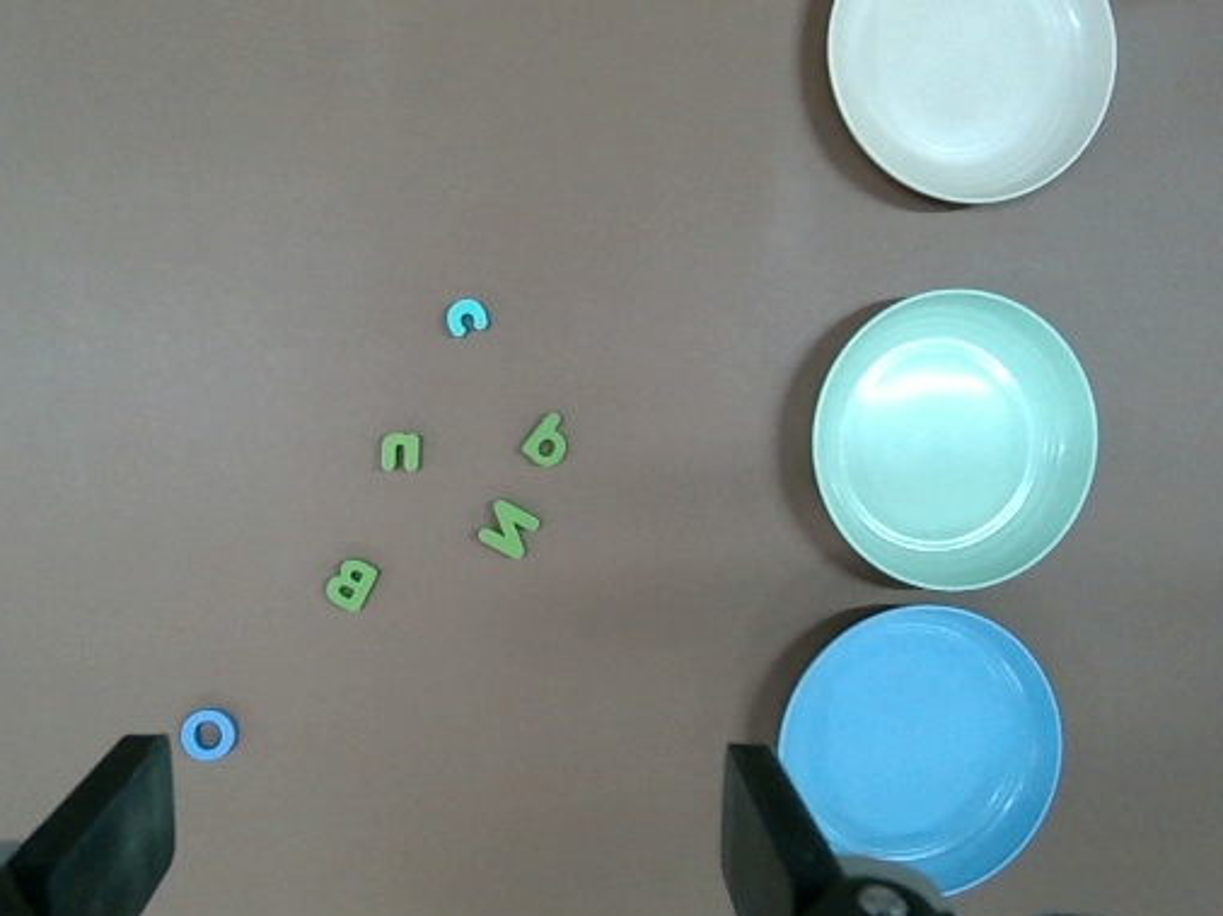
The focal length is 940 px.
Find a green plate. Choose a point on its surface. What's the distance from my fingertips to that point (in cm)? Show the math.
Where the fingertips would meet: pixel (449, 789), depth ≈ 16.4 cm
Green plate: pixel (953, 431), depth ≈ 63.0 cm
Forward = object depth − fingertip depth = 63.0 − 16.4 = 46.6 cm
Right of the fingertips ≈ 31.1 cm
Down from the fingertips ≈ -6.5 cm
Straight-line distance = √(forward² + right² + down²) = √(46.6² + 31.1² + (-6.5)²) = 56.4 cm
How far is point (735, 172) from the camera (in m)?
0.619
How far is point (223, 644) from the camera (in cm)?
59.3
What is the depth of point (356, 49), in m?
0.594
